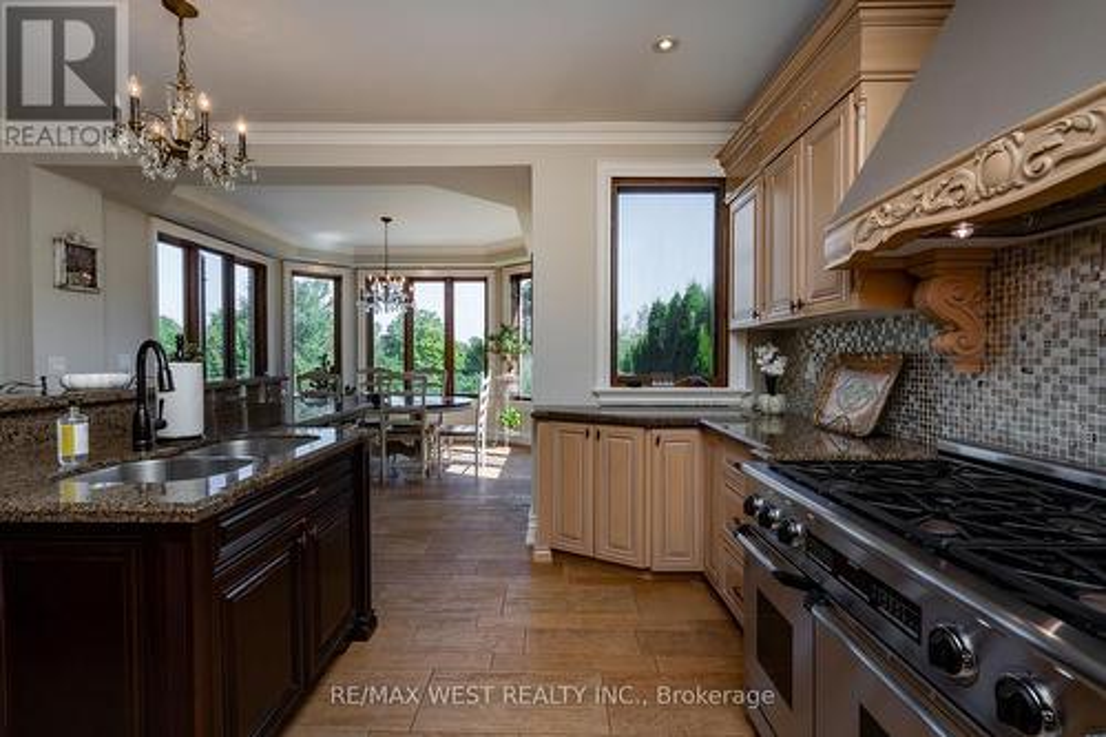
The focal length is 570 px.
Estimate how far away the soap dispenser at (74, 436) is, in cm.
170.4
